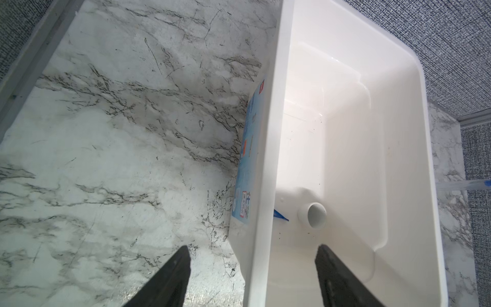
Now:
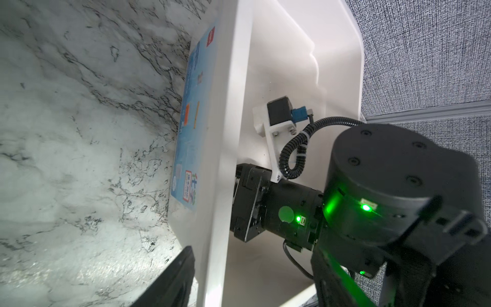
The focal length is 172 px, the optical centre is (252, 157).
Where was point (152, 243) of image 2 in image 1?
[232, 269]
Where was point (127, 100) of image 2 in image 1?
[210, 154]
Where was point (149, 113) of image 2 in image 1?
[224, 161]
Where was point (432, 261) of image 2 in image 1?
moved
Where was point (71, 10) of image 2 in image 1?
[179, 106]
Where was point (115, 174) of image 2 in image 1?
[205, 211]
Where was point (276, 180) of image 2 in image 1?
moved
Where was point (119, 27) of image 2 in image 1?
[203, 106]
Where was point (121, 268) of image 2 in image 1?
[212, 289]
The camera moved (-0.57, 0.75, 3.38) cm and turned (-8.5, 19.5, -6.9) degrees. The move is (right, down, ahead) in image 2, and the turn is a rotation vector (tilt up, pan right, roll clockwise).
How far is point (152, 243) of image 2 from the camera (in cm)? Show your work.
Same point in image 1: (232, 269)
Lens distortion: small, but non-square pixels can throw off triangulation
Estimated depth ≈ 23.2 cm
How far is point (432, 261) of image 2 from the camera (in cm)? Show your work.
Same point in image 1: it moved, so can't triangulate
Estimated depth ≈ 10.2 cm
